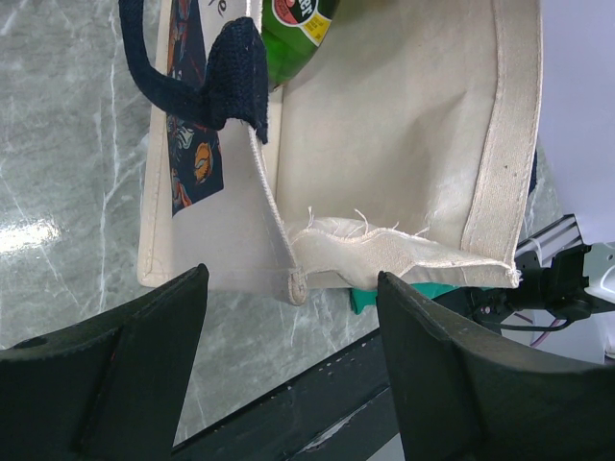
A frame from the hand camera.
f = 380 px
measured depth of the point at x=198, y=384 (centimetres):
33.8
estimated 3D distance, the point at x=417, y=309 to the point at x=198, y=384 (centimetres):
29.5
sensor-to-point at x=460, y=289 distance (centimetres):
53.7
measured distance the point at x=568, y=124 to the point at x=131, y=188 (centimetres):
76.9
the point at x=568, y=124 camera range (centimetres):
70.5
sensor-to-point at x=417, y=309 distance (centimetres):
10.0
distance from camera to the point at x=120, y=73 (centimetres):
33.6
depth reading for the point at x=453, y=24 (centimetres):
27.0
